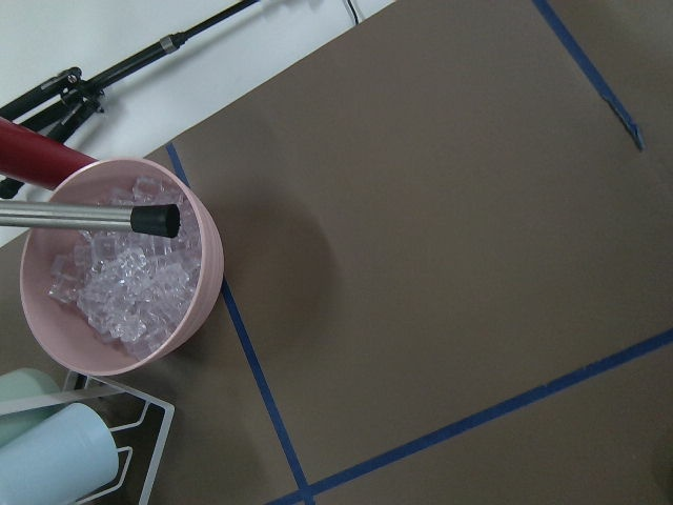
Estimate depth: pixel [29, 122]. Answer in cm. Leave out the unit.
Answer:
69.1
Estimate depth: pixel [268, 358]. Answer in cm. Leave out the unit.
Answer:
47.7
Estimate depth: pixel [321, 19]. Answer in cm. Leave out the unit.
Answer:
63.3
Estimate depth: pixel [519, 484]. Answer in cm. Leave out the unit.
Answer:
40.0
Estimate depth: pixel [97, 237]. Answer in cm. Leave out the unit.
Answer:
47.5
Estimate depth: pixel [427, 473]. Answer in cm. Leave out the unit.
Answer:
42.1
